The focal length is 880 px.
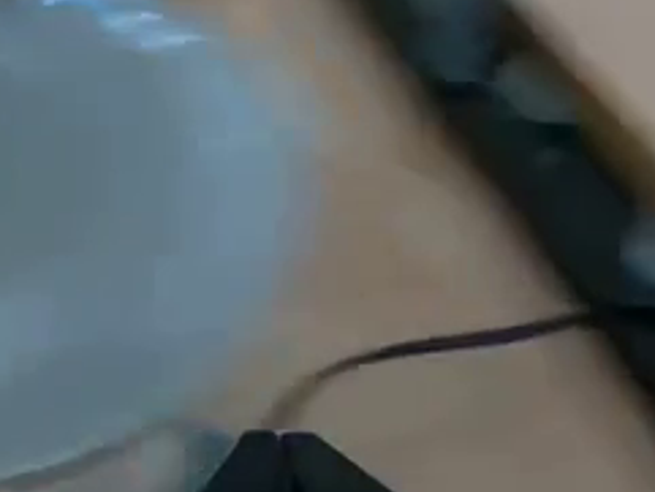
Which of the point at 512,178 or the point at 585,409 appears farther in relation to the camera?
the point at 512,178

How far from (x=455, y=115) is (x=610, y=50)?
9.9cm

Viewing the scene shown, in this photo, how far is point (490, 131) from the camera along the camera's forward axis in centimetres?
37.2

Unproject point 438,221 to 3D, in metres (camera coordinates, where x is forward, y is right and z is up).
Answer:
(0.361, 0.042, 0.009)

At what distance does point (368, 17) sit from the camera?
1.479ft

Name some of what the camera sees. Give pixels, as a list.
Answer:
- black cord (479, 338)

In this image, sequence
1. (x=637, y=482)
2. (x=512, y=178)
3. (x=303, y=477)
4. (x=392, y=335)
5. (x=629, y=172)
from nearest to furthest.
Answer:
(x=303, y=477)
(x=637, y=482)
(x=392, y=335)
(x=512, y=178)
(x=629, y=172)

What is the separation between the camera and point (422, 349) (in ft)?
1.037

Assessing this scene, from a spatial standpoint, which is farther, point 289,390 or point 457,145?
point 457,145

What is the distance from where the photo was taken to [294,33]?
1.464 feet

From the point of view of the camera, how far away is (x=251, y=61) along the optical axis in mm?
431

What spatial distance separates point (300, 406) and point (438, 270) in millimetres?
80

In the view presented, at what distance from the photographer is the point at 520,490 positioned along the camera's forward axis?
281 millimetres

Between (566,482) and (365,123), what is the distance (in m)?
0.182

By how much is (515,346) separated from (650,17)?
215 millimetres

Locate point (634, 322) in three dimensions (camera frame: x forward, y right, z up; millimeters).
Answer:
(314, 101, -26)

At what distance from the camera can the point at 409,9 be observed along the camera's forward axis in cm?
43.0

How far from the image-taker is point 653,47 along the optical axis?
0.439 m
